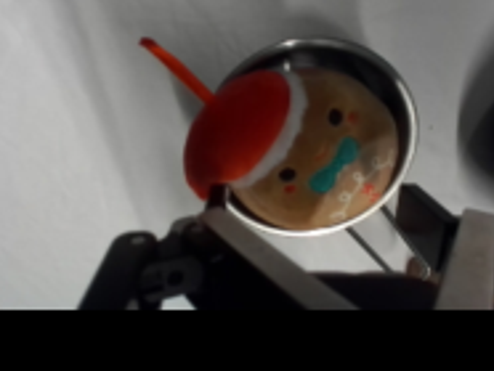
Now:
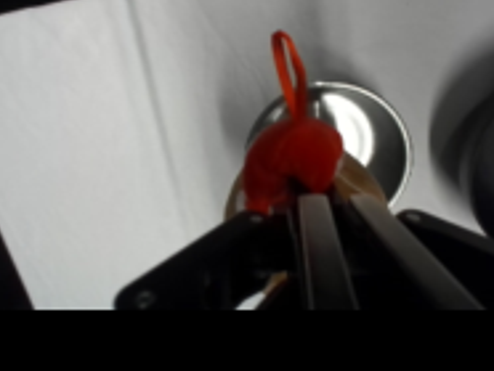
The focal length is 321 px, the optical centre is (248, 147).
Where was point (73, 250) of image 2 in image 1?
[33, 286]
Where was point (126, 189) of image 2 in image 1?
[89, 213]
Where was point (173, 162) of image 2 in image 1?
[147, 177]
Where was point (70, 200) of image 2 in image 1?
[18, 232]
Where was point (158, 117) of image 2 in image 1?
[119, 123]
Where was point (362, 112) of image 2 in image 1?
moved
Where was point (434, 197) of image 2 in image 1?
[458, 188]
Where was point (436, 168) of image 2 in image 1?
[464, 156]
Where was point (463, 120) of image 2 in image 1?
out of view
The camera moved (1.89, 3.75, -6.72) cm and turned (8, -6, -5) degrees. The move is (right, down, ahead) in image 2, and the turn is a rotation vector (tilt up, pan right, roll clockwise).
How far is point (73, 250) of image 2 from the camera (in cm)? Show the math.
Same point in image 1: (33, 286)
Lens distortion: small
With the camera's turn undone = (33, 286) rotated by (-8, 6, 5) degrees = (53, 313)
Shift in y = 313 - 250 = 63 px
Pixels from centre = 313 - 147 = 166 px
Depth = (focal length * move down - pixels from centre * move ahead) / shift = (321 * 3.75 - 166 * (-6.72)) / 63 = (1203.75 - (-1115.52)) / 63 = 2319.27 / 63 = 36.8 cm
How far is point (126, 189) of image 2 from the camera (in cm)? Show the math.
Same point in image 1: (89, 213)
Lens distortion: small
With the camera's turn undone = (89, 213) rotated by (-8, 6, 5) degrees = (117, 244)
Shift in y = 244 - 189 = 55 px
Pixels from centre = 244 - 147 = 97 px
Depth = (focal length * move down - pixels from centre * move ahead) / shift = (321 * 3.75 - 97 * (-6.72)) / 55 = (1203.75 - (-651.84)) / 55 = 1855.59 / 55 = 33.7 cm
